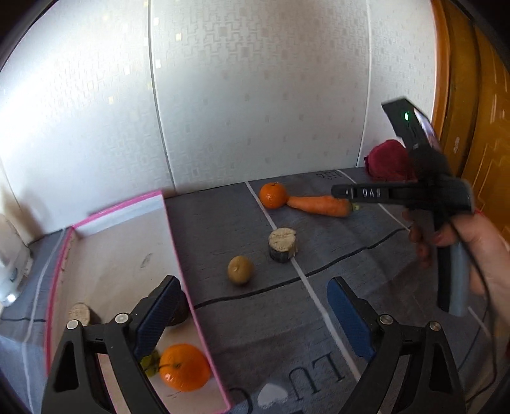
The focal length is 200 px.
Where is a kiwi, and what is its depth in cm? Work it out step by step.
Location: (241, 270)
Endpoints: (229, 280), (250, 260)
Size in pixels = sqrt((250 - 229)^2 + (280 - 260)^2) = 29 px
True size: about 2.8 cm
Depth = focal length * true size / size in pixels = 200 * 2.8 / 29 = 19.3 cm
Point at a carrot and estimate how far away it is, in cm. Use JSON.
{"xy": [320, 205], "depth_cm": 25.8}
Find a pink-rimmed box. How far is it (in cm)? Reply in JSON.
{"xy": [143, 241], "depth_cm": 23.7}
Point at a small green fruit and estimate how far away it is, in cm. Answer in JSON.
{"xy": [149, 363], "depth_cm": 10.5}
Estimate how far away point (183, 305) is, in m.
0.151
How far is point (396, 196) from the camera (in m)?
0.129
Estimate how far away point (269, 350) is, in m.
0.138
